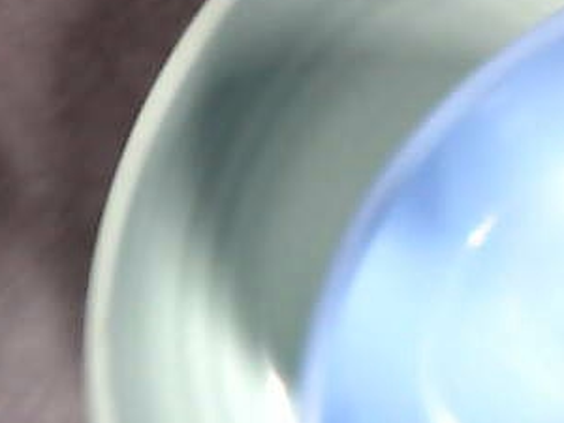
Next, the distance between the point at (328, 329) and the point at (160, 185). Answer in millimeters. Looks like 42 millimeters.
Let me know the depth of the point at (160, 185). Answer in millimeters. That's 150 millimeters.
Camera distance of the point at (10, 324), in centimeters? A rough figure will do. The point at (10, 324) sits about 17 centimeters away.
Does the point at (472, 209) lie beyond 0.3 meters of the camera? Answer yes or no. No
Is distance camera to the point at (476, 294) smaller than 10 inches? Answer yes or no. Yes
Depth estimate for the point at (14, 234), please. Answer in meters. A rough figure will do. Maybe 0.17 meters.
